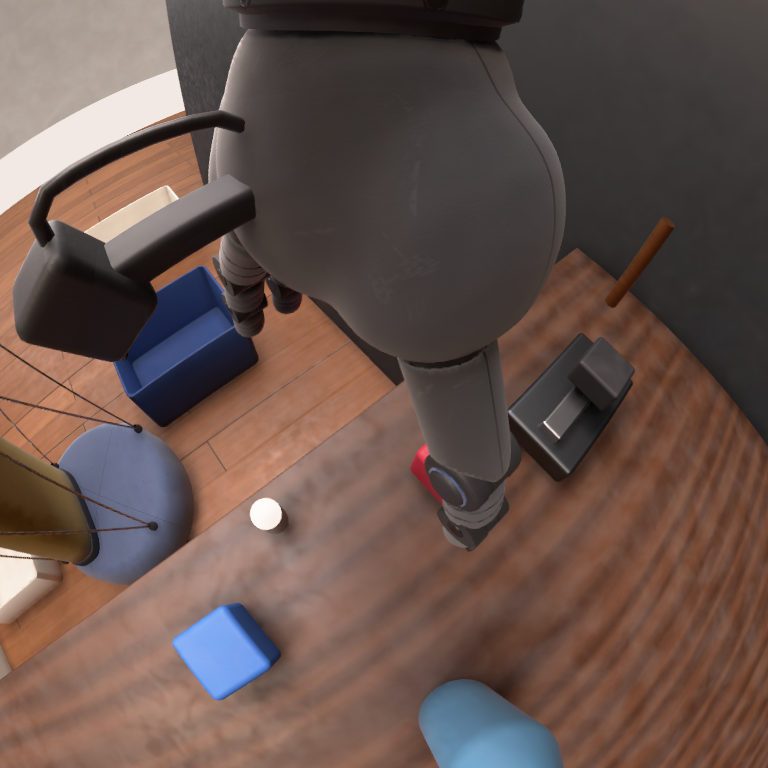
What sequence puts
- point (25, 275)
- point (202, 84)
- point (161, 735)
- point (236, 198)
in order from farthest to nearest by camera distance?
point (202, 84) → point (161, 735) → point (236, 198) → point (25, 275)

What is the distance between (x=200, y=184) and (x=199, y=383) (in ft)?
5.24

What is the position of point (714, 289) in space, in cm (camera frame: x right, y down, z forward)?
(45.5, -13.0, 36.8)

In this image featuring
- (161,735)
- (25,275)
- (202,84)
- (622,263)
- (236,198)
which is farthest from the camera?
(202,84)

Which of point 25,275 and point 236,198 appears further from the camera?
point 236,198

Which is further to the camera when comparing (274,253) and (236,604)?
(236,604)

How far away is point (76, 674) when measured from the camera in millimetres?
200

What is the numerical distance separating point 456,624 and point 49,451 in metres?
1.70

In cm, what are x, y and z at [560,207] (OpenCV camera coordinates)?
(3.2, -3.2, 5.7)

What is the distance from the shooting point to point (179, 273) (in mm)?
1617

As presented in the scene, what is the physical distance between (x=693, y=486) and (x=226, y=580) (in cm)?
52.4

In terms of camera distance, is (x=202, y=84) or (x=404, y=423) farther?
(x=202, y=84)

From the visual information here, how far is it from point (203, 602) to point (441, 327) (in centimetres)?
32.4

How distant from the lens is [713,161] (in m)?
0.27

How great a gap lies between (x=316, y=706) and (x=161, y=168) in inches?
121.84

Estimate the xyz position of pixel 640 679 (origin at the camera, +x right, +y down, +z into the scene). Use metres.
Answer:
(0.263, 0.303, 0.238)

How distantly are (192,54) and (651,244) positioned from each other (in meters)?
1.81

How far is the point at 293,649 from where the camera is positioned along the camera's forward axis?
25.3 centimetres

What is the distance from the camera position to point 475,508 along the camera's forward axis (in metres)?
0.12

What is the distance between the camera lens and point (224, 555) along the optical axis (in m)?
0.29

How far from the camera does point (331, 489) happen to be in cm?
32.5

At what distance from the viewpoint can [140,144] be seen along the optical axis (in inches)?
1.71

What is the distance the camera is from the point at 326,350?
1.46 m
